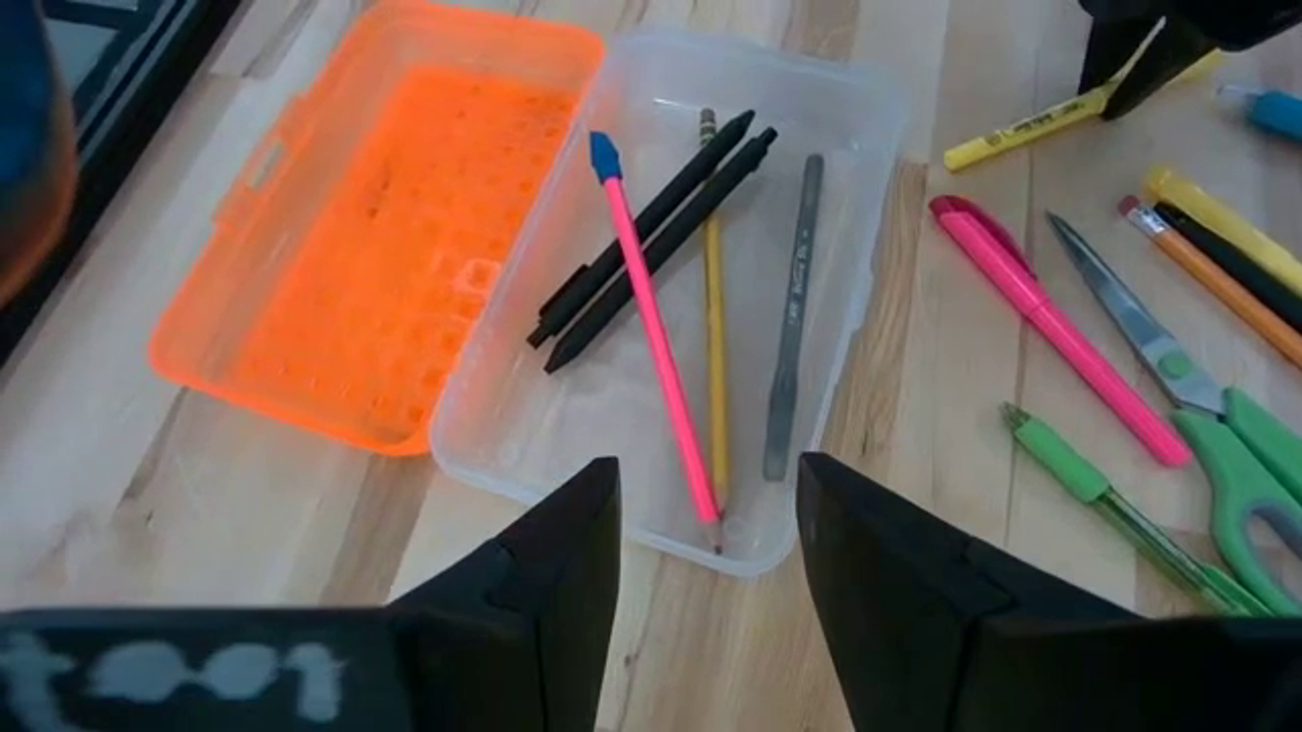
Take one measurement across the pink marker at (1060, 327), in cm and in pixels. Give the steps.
Real span ≈ 13.9 cm
Edge pixels: (943, 195), (1183, 467)
Span in the image = √((1183 − 943)² + (467 − 195)²) = 363 px
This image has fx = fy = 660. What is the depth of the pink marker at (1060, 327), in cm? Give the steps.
Distance from the camera = focal length × real span / span in the image = 660 × 13.9 / 363 = 25.3 cm
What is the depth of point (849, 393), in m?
0.264
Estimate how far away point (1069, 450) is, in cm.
23.9
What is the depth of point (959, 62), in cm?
32.2
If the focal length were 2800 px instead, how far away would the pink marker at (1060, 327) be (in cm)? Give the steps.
Distance from the camera = focal length × real span / span in the image = 2800 × 13.9 / 363 = 107.2 cm
